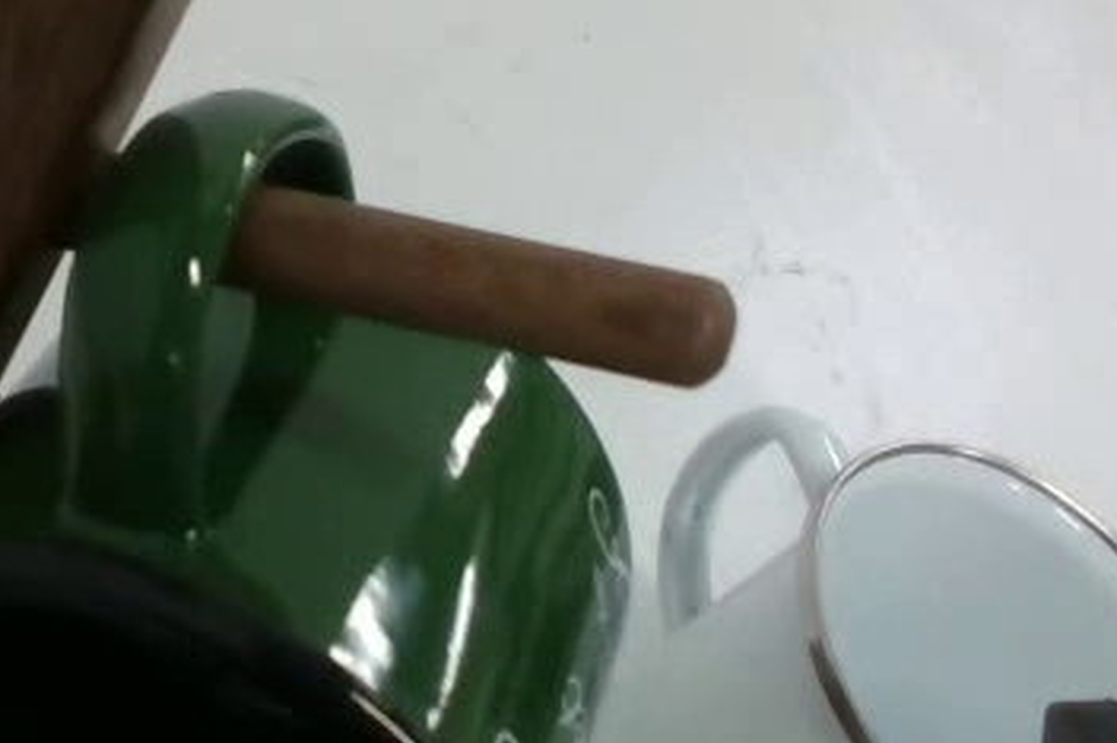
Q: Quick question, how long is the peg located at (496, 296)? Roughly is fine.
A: Best guess, 43 mm.
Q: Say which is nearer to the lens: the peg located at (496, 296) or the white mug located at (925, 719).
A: Should be the peg.
